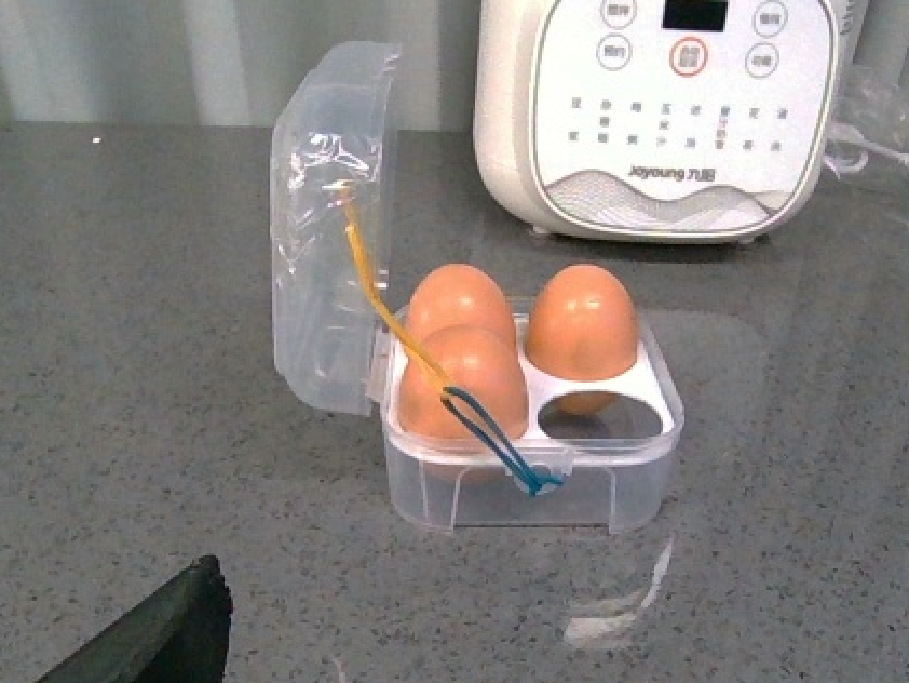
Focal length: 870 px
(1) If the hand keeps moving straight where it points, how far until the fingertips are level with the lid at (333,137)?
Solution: 14.9 centimetres
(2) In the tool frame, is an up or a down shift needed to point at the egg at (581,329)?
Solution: down
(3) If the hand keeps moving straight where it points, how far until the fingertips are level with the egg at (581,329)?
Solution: 20.5 centimetres
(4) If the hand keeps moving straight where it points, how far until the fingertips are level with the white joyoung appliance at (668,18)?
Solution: 37.7 centimetres
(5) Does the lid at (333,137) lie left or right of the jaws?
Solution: left
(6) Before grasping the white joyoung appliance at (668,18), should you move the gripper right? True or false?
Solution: true
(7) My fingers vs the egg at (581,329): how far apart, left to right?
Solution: right by 2.0 centimetres
